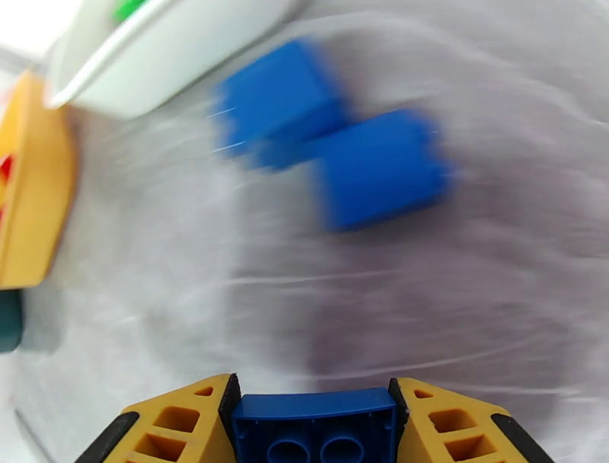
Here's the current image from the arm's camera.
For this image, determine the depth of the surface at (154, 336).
14.7 cm.
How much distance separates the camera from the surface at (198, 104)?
15.0 cm.
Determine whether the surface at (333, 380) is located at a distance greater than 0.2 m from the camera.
No.
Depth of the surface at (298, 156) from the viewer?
12.0 cm.
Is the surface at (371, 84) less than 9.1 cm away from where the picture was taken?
No.
